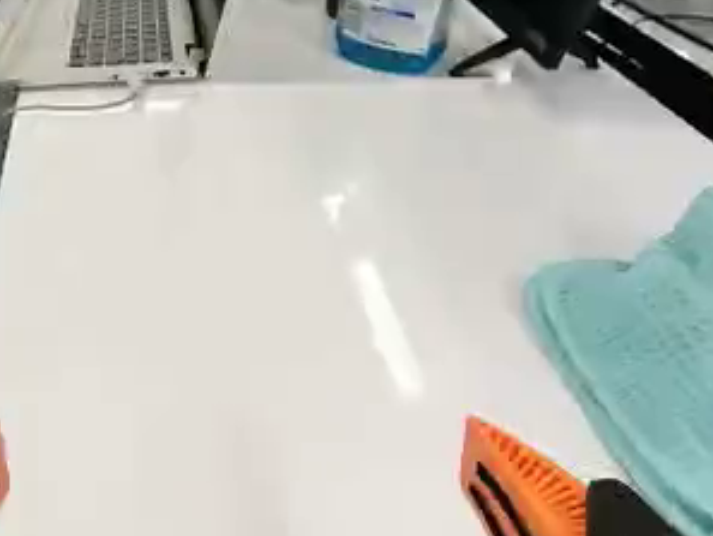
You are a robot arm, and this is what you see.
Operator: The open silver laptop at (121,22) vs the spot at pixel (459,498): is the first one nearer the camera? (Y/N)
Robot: N.
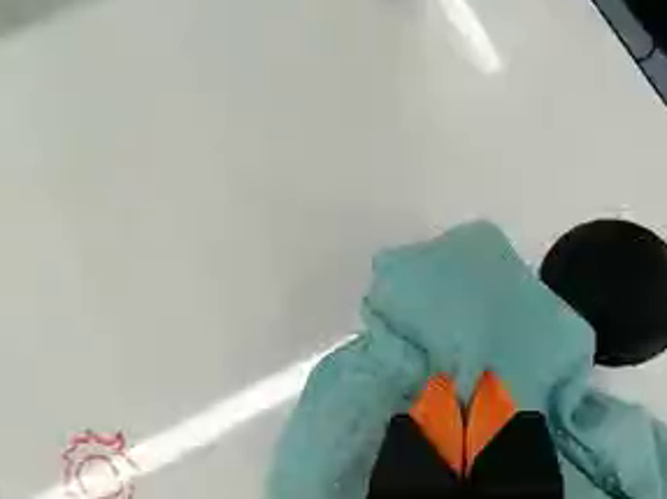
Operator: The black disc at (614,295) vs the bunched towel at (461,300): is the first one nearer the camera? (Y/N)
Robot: N.
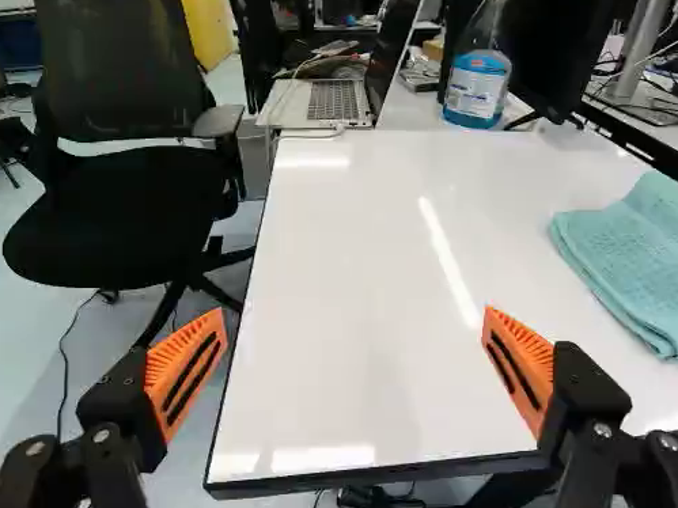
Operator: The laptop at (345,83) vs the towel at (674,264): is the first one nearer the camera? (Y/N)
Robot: N.
